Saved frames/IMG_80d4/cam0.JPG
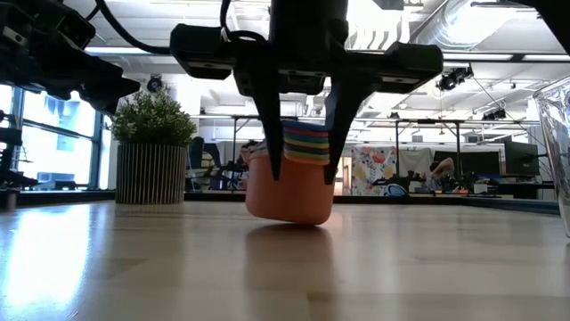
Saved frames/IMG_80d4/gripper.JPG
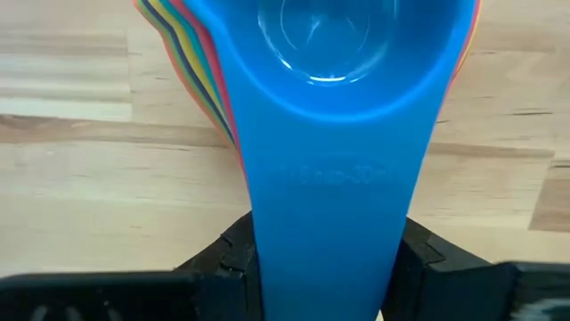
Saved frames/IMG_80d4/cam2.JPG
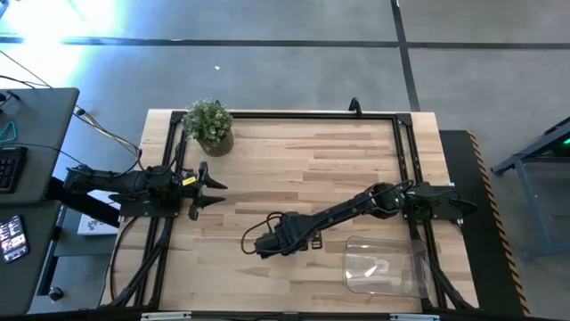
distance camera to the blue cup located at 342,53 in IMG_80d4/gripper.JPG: 65 millimetres
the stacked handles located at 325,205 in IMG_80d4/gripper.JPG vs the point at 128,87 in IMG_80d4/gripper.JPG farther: the point at 128,87 in IMG_80d4/gripper.JPG
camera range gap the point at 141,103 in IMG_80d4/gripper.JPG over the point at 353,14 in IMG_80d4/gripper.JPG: 81 millimetres
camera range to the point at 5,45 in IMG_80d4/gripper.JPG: 137 millimetres
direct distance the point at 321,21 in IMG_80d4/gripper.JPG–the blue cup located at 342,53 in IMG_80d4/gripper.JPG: 8 millimetres
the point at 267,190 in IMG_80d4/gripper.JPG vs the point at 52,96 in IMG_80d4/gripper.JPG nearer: the point at 267,190 in IMG_80d4/gripper.JPG
